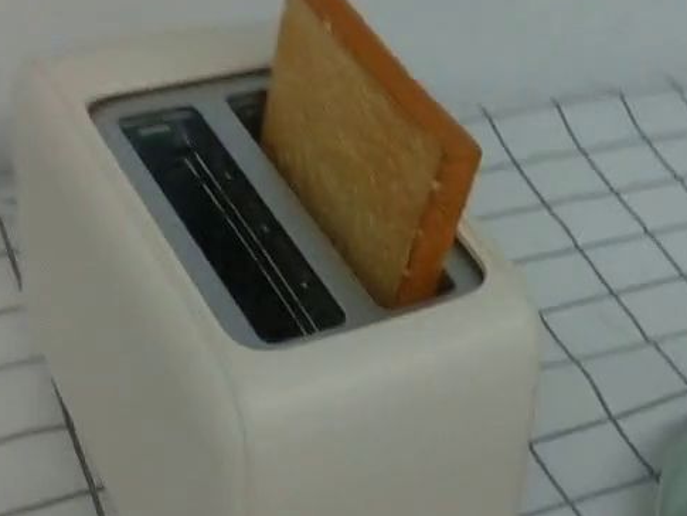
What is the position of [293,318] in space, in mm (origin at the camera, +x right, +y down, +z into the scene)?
(-16, 20, 439)

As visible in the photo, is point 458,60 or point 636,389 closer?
point 636,389

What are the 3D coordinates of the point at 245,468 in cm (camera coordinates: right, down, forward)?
(-3.0, 6.6, 40.8)

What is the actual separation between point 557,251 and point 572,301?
0.045 metres

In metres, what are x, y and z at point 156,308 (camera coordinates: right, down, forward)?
(-0.060, 0.016, 0.428)

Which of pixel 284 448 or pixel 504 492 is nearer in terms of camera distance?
pixel 284 448

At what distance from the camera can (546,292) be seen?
2.339 feet

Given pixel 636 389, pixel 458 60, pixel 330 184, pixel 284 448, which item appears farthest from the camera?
pixel 458 60

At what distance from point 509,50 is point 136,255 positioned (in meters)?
0.411

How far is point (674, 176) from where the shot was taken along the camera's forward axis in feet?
2.676

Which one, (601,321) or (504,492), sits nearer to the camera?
(504,492)

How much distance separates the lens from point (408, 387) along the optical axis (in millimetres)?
427

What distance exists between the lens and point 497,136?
0.834m

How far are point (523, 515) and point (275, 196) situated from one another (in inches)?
8.11

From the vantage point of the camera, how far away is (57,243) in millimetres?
518

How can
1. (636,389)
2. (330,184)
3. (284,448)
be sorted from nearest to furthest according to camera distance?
(284,448), (330,184), (636,389)

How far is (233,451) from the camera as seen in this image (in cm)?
40.4

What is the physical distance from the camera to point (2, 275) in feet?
2.251

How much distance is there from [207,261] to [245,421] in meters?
0.071

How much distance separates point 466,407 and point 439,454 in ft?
0.067

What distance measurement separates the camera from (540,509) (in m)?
0.590

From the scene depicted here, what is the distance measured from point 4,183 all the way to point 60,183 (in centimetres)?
25.4

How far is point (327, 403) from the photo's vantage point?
0.414 meters
